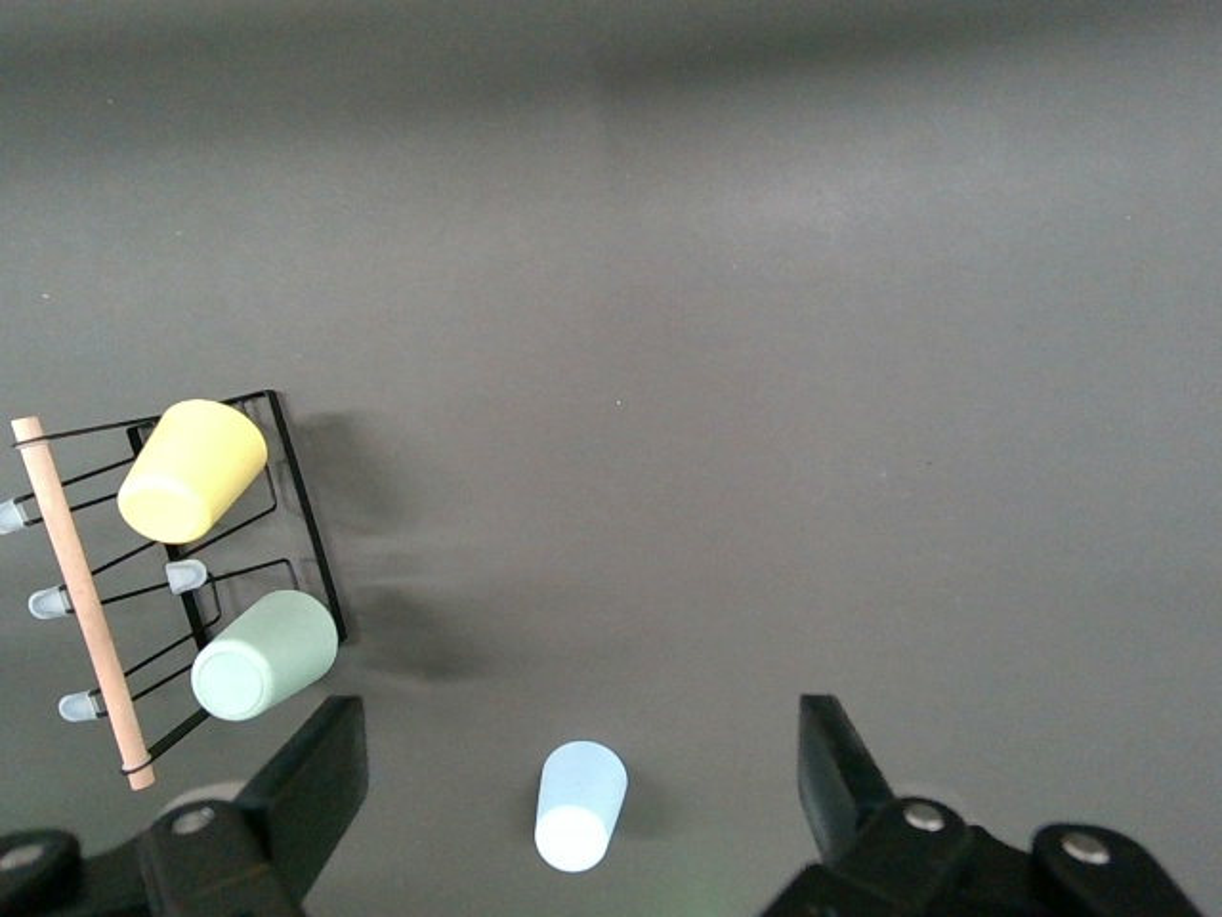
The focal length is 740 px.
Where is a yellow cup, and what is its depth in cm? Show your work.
Location: (188, 470)
Edges: (136, 532), (239, 411)
Span in pixels = √((239 - 136)² + (532 - 411)²) = 159 px
True span ≈ 10.6 cm
Distance from the camera = focal length · true span / span in pixels = 740 · 10.6 / 159 = 49.3 cm
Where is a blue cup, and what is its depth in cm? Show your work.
Location: (577, 803)
Edges: (572, 871), (588, 742)
Span in pixels = √((588 - 572)² + (871 - 742)²) = 130 px
True span ≈ 10.2 cm
Distance from the camera = focal length · true span / span in pixels = 740 · 10.2 / 130 = 58.1 cm
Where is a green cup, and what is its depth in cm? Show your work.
Location: (260, 654)
Edges: (235, 620), (292, 695)
Span in pixels = √((292 - 235)² + (695 - 620)²) = 94 px
True span ≈ 6.6 cm
Distance from the camera = focal length · true span / span in pixels = 740 · 6.6 / 94 = 52.0 cm
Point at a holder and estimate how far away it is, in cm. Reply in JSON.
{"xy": [182, 581], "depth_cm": 48.8}
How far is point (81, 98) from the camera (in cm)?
58.6
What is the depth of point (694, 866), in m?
0.663
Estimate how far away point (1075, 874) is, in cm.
9.1
